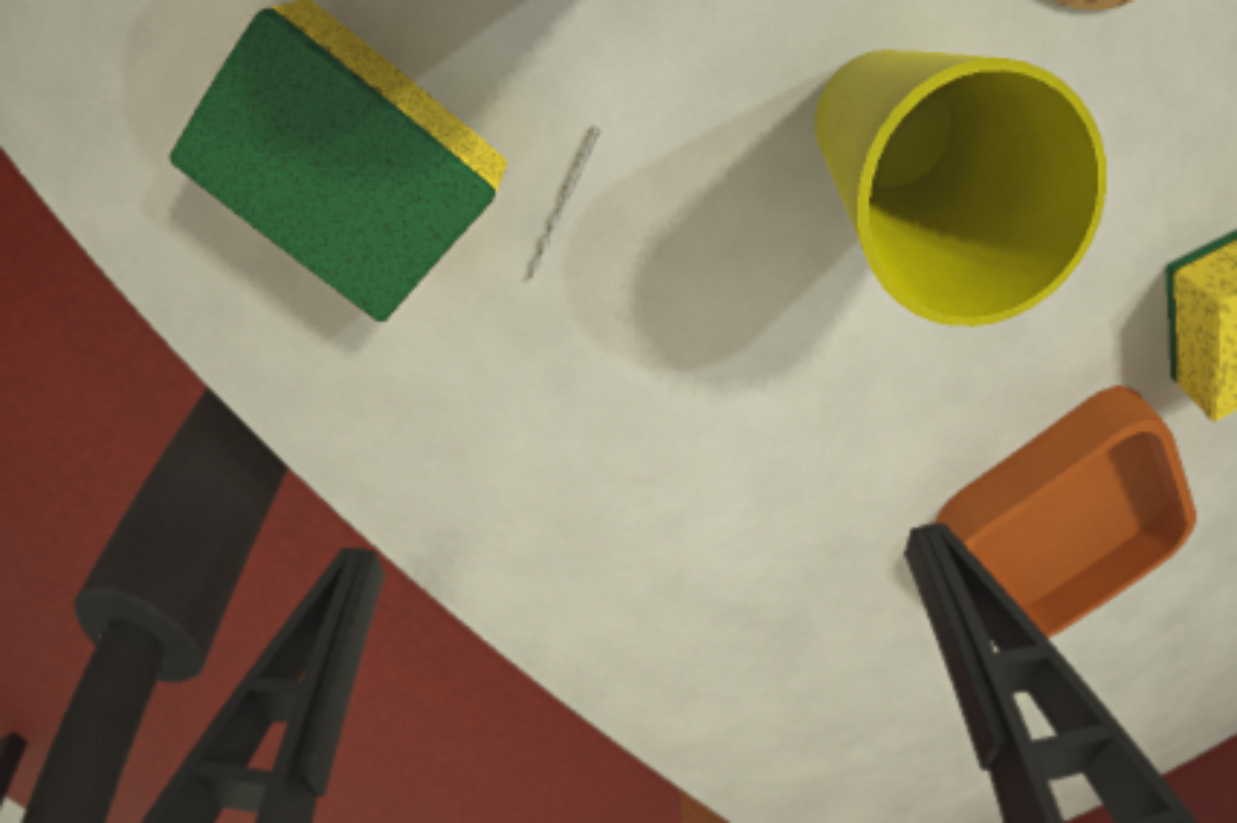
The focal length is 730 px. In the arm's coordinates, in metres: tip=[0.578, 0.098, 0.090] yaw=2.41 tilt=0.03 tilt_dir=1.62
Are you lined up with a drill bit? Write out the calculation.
Drill bit: at (566, 195)
Where the gripper would land: (617, 185)
Gap right in the picture ≈ -0.018 m
Gap up in the picture ≈ -0.001 m
Picture right, in the arm's axes = (cos(yaw), sin(yaw)) = (cos(2.41), sin(2.41)) = (-0.744, 0.668)
Picture up, in the arm's axes = (-sin(yaw), cos(yaw)) = (-0.668, -0.744)
Move = gap right * picture right + gap up * picture up = -0.018 * (-0.744, 0.668) + (-0.001) * (-0.668, -0.744) = (0.014, -0.011) m
Goal = tip + move = (0.578, 0.098) + (0.014, -0.011) = (0.592, 0.087) m
Distance to move = sqrt(0.014^2 + (-0.011)^2) = 0.018 m
Lined up (within 0.02 m)? 0.018 < 0.02, so yes
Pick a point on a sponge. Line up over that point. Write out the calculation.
Sponge: at (337, 157)
Where the gripper would land: (617, 185)
Gap right in the picture ≈ -0.080 m
Gap up in the picture ≈ 0.029 m
Picture right, in the arm's axes = (cos(yaw), sin(yaw)) = (cos(2.41), sin(2.41)) = (-0.744, 0.668)
Picture up, in the arm's axes = (-sin(yaw), cos(yaw)) = (-0.668, -0.744)
Move = gap right * picture right + gap up * picture up = -0.080 * (-0.744, 0.668) + 0.029 * (-0.668, -0.744) = (0.040, -0.075) m
Goal = tip + move = (0.578, 0.098) + (0.040, -0.075) = (0.618, 0.023) m
Distance to move = sqrt(0.040^2 + (-0.075)^2) = 0.085 m
Already lined up (within 0.02 m)? 0.085 >= 0.02, so no
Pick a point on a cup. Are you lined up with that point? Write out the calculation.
Cup: at (963, 178)
Where the gripper would land: (617, 185)
Gap right in the picture ≈ 0.112 m
Gap up in the picture ≈ 0.008 m
Picture right, in the arm's axes = (cos(yaw), sin(yaw)) = (cos(2.41), sin(2.41)) = (-0.744, 0.668)
Picture up, in the arm's axes = (-sin(yaw), cos(yaw)) = (-0.668, -0.744)
Move = gap right * picture right + gap up * picture up = 0.112 * (-0.744, 0.668) + 0.008 * (-0.668, -0.744) = (-0.089, 0.069) m
Goal = tip + move = (0.578, 0.098) + (-0.089, 0.069) = (0.489, 0.167) m
Distance to move = sqrt((-0.089)^2 + 0.069^2) = 0.113 m
Lined up (within 0.02 m)? 0.113 >= 0.02, so no
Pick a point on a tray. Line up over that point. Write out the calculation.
Tray: at (1082, 517)
Where the gripper would land: (617, 185)
Gap right in the picture ≈ 0.238 m
Gap up in the picture ≈ -0.176 m
Picture right, in the arm's axes = (cos(yaw), sin(yaw)) = (cos(2.41), sin(2.41)) = (-0.744, 0.668)
Picture up, in the arm's axes = (-sin(yaw), cos(yaw)) = (-0.668, -0.744)
Move = gap right * picture right + gap up * picture up = 0.238 * (-0.744, 0.668) + (-0.176) * (-0.668, -0.744) = (-0.060, 0.290) m
Goal = tip + move = (0.578, 0.098) + (-0.060, 0.290) = (0.518, 0.388) m
Distance to move = sqrt((-0.060)^2 + 0.290^2) = 0.296 m
Already lined up (within 0.02 m)? 0.296 >= 0.02, so no
